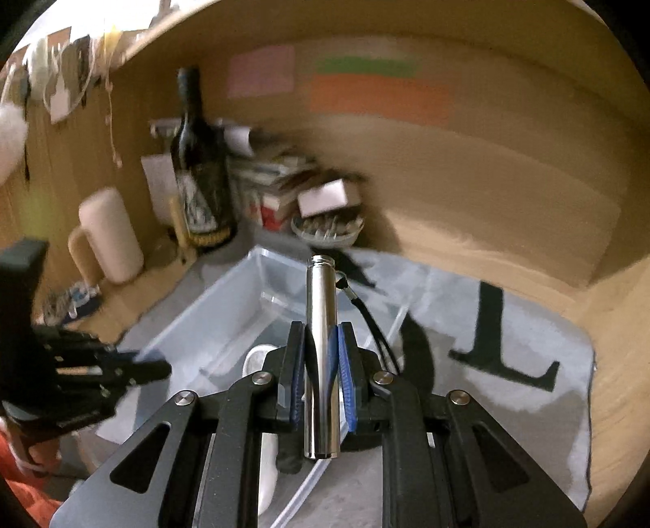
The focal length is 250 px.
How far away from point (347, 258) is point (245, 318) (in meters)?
0.161

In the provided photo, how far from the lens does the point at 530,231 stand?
0.874 ft

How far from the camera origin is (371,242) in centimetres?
42.0

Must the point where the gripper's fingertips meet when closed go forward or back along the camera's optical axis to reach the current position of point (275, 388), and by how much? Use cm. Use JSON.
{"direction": "back", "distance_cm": 5.2}

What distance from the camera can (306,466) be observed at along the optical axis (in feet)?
0.516

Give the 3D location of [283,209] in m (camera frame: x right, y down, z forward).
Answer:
(-0.049, -0.087, 0.353)

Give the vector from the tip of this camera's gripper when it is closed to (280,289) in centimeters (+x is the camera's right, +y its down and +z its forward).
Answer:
(-4.2, -1.4, 14.6)

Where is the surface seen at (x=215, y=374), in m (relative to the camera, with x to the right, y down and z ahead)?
(-0.103, 0.106, 0.223)

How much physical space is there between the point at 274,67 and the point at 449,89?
0.904 feet

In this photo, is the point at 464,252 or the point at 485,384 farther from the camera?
the point at 464,252

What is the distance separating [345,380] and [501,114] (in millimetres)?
348

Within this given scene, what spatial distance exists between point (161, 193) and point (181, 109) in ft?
0.646

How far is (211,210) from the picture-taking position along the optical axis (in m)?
0.301

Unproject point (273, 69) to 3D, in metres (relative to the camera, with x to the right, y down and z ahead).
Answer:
(-0.074, -0.333, 0.315)

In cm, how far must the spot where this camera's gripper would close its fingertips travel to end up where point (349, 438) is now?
12.2

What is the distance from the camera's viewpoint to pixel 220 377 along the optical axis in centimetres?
22.1

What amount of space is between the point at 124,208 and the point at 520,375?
0.597m

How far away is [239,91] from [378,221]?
355 mm

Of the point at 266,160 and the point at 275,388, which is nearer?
the point at 275,388

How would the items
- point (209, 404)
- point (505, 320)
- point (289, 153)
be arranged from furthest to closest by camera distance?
point (289, 153), point (505, 320), point (209, 404)

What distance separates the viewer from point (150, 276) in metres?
0.352

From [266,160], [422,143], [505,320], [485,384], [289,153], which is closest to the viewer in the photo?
[485,384]

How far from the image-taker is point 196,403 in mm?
63

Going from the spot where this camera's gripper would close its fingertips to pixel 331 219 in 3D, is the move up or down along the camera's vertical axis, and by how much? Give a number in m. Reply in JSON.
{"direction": "up", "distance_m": 0.107}

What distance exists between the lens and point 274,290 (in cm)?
28.3

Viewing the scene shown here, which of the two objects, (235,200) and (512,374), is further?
(235,200)

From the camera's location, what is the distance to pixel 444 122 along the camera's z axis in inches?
10.16
